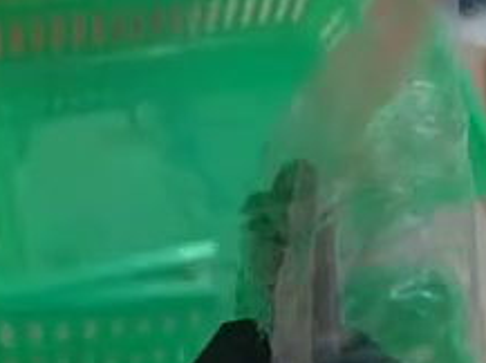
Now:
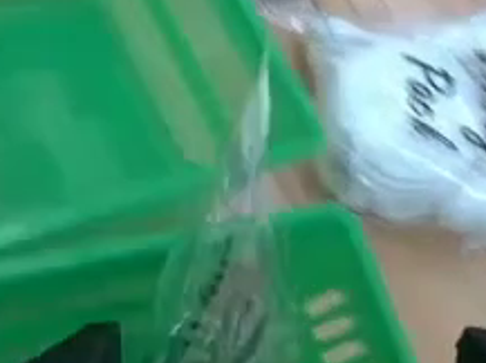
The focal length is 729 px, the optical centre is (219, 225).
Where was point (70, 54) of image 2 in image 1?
[286, 82]
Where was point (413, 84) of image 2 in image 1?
out of view
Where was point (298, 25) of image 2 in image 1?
out of view
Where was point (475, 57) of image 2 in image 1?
out of view
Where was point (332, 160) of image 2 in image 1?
out of view
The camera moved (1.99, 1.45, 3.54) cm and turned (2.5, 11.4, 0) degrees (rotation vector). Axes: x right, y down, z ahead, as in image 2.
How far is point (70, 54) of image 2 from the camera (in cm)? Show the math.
Match in image 1: (286, 82)
Lens distortion: small
Without the rotation = (286, 82) rotated by (-2.5, -11.4, 0) degrees = (140, 115)
Disparity in x = 140 - 70 = 70 px
Pixels from centre = 140 - 219 = -79 px
Depth = (focal length · move right - pixels from centre · move ahead) / disparity = (729 · 1.99 - (-79) · 3.54) / 70 = (1450.71 - (-279.66)) / 70 = 1730.37 / 70 = 24.7 cm
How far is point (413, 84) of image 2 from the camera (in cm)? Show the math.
Match in image 1: out of view, so can't triangulate
Estimated depth ≈ 25.8 cm
